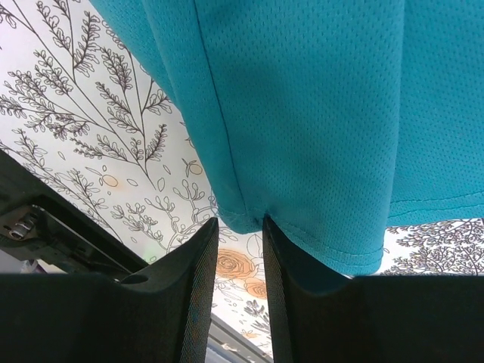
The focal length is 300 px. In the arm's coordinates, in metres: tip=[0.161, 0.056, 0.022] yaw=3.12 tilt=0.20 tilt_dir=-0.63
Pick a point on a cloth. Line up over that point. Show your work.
Cloth: at (333, 113)
Where the gripper would land: (239, 223)
Offset right in the picture ≈ 0.033 m
Offset up in the picture ≈ 0.069 m
Picture right, in the arm's axes = (cos(yaw), sin(yaw)) = (cos(3.12), sin(3.12)) = (-1.000, 0.022)
Picture up, in the arm's axes = (-sin(yaw), cos(yaw)) = (-0.022, -1.000)
Move = offset right × picture right + offset up × picture up = 0.033 × (-1.000, 0.022) + 0.069 × (-0.022, -1.000) = (-0.035, -0.068) m
Goal = tip + move = (0.161, 0.056) + (-0.035, -0.068) = (0.126, -0.012) m
Distance to move = √((-0.035)² + (-0.068)²) = 0.076 m
Lined up already (within 0.02 m)? 0.076 ≥ 0.02, so no
